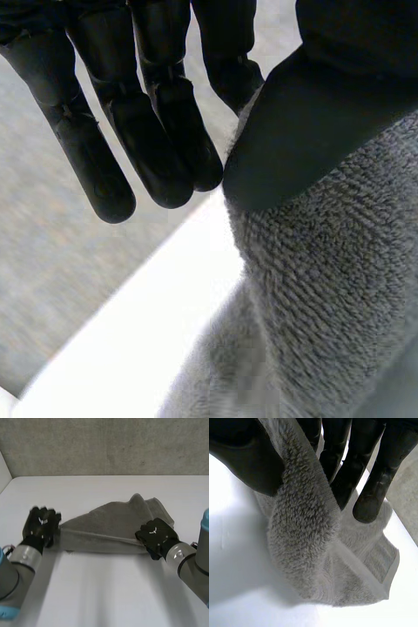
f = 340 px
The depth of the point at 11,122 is 59 cm.
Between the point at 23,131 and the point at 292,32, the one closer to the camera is the point at 23,131.
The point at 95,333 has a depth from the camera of 55 cm.
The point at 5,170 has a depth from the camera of 59 cm.
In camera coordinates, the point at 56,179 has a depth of 62 cm.
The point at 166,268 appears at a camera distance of 55 cm.
